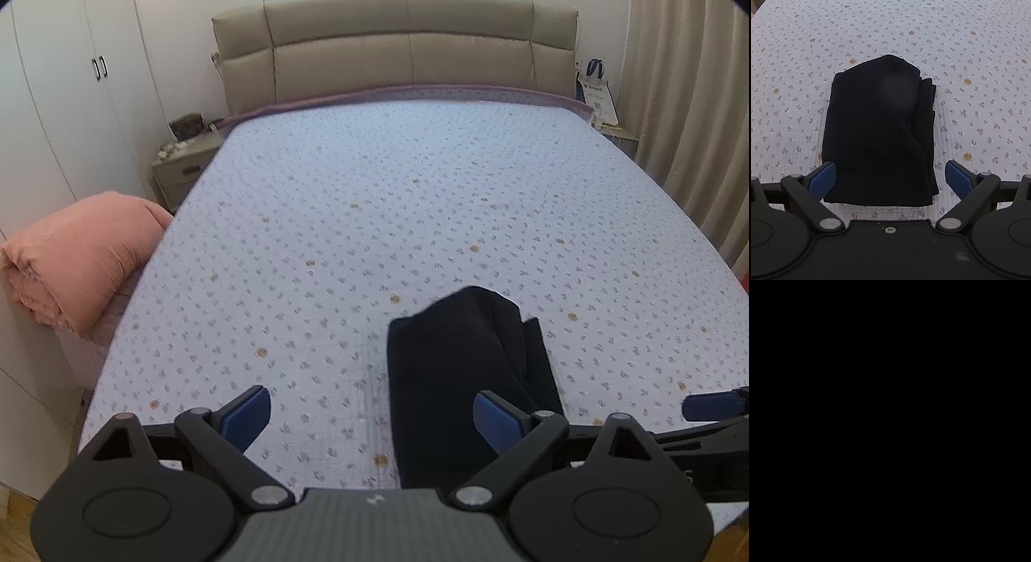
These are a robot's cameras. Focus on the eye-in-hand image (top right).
- width across the folded dark navy garment at pixel [878, 136]: 22.2 centimeters
- distance camera to the pale lilac quilted spread at pixel [971, 18]: 71.4 centimeters
